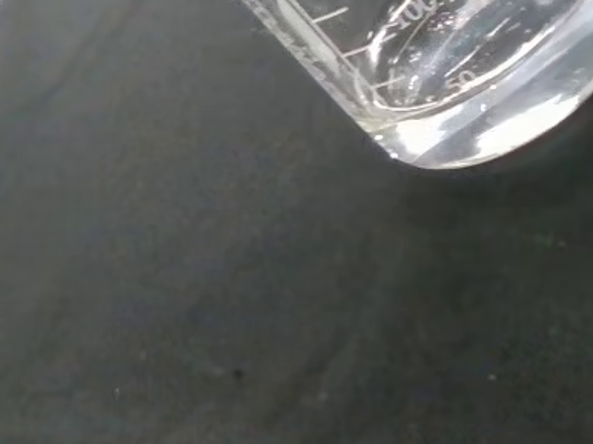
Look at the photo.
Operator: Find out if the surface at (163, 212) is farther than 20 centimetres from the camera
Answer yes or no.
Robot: yes
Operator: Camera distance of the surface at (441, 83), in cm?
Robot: Roughly 17.6 centimetres.
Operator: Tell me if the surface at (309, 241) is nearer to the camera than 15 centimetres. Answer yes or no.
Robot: no
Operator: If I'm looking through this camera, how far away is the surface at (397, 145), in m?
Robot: Roughly 0.195 metres from the viewpoint.
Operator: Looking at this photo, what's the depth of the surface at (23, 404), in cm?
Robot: Maybe 25.4 centimetres.
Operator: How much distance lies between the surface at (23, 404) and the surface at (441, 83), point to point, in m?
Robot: Estimated: 0.147 metres.
